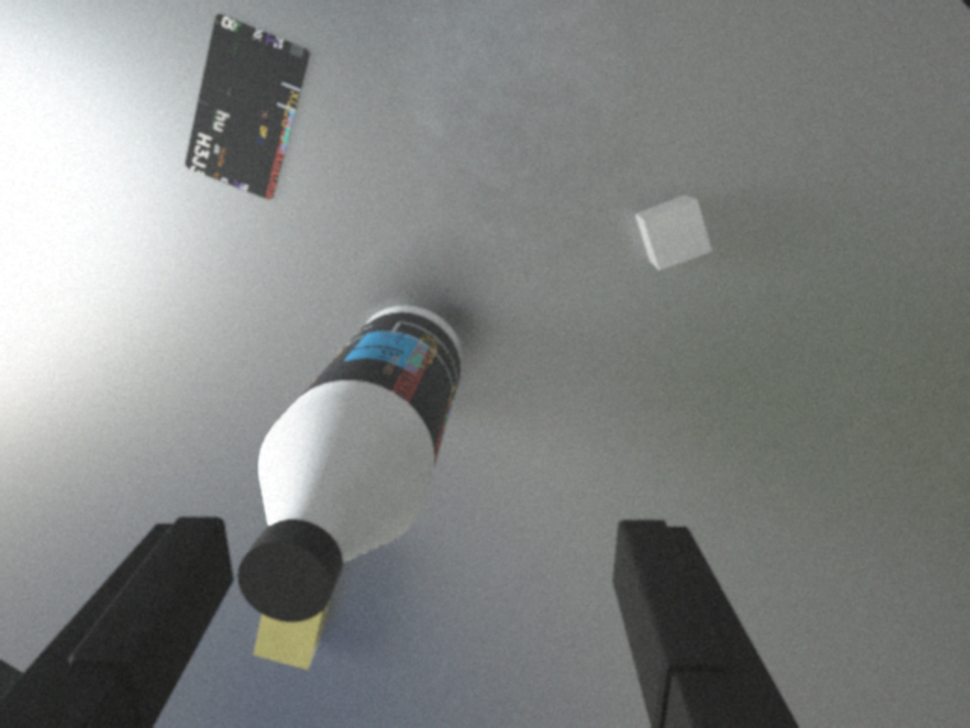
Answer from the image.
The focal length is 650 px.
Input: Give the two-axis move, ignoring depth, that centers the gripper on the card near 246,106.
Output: 12.7 centimeters to the left and 6.7 centimeters up
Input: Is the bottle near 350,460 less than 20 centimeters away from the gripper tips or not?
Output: yes
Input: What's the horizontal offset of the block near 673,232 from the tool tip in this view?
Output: 10.8 centimeters to the right
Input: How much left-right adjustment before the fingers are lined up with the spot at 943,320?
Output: 27.6 centimeters to the right
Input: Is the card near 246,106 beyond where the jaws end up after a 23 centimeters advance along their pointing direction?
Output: yes
